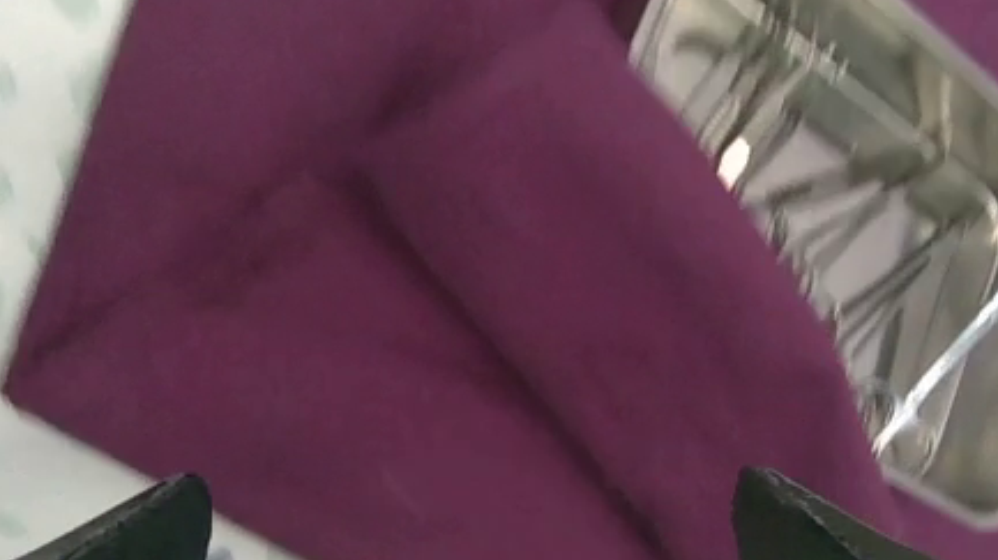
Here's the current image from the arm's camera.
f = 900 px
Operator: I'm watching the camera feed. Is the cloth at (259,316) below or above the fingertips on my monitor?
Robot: Above
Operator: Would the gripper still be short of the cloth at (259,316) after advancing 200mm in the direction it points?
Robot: No
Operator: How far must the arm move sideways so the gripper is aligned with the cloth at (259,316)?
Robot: Left by 71mm
